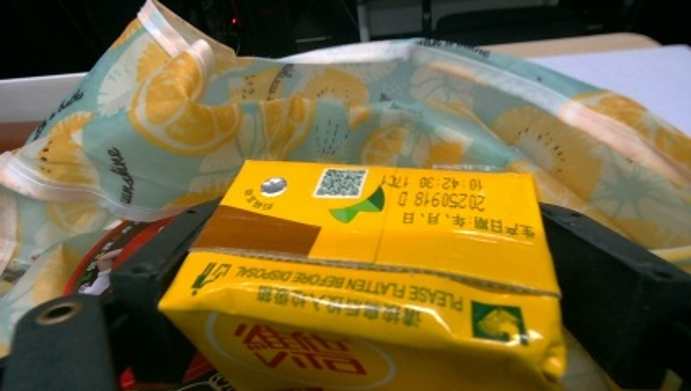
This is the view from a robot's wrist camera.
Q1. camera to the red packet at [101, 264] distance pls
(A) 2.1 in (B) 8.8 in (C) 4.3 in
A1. C

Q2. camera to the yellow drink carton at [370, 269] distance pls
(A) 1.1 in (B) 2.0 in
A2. B

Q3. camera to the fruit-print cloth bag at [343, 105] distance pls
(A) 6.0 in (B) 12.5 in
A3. A

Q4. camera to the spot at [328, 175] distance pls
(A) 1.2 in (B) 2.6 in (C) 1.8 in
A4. B

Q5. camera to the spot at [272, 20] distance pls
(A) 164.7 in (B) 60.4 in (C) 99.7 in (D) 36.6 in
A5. B

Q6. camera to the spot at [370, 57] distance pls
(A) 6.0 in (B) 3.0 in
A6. A

